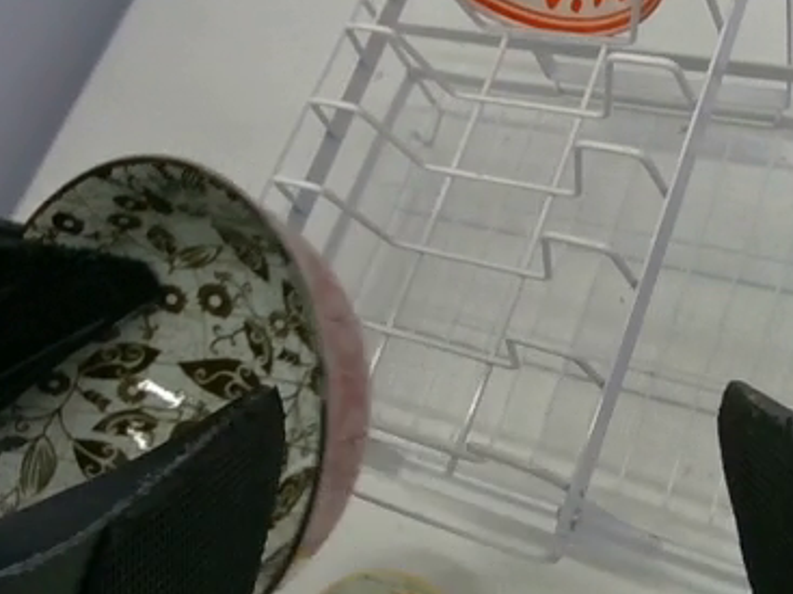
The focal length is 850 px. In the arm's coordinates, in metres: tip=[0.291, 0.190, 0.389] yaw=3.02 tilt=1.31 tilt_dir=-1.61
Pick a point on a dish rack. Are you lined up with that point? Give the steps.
Dish rack: pixel (582, 232)
Spot straight below the gripper: (720, 574)
Error right in the image ~ -0.070 m
Error up in the image ~ 0.225 m
Image right, in the arm's axes = (cos(yaw), sin(yaw)) = (cos(3.02), sin(3.02)) = (-0.993, 0.121)
Image up, in the arm's axes = (-sin(yaw), cos(yaw)) = (-0.121, -0.993)
Move = error right * image right + error up * image up = -0.070 * (-0.993, 0.121) + 0.225 * (-0.121, -0.993) = (0.042, -0.232) m
New position = tip + move = (0.291, 0.190) + (0.042, -0.232) = (0.333, -0.042) m
Distance to move = sqrt(0.042**2 + (-0.232)**2) = 0.236 m
Lined up (within 0.02 m)? 0.236 >= 0.02, so no
